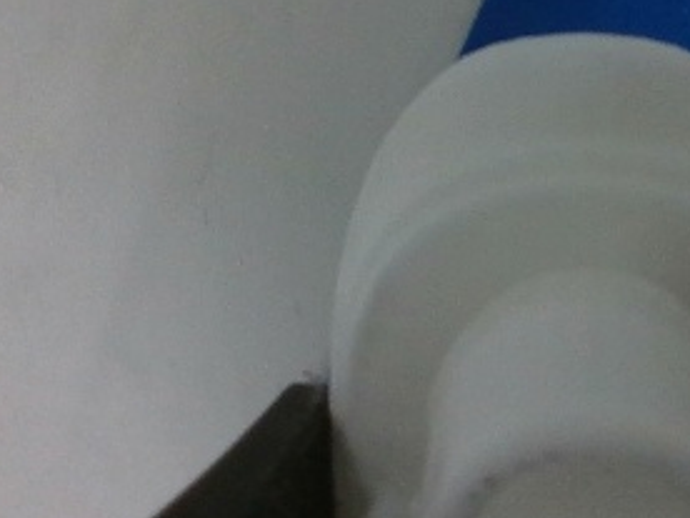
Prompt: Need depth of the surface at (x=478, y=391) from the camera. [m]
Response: 0.100 m

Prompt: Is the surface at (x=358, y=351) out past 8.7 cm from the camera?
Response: yes

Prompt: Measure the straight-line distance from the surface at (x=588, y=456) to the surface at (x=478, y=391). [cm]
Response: 1.3 cm

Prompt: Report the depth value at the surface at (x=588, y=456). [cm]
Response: 8.9 cm

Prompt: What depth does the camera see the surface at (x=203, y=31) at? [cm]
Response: 18.0 cm

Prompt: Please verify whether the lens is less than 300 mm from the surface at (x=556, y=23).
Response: yes

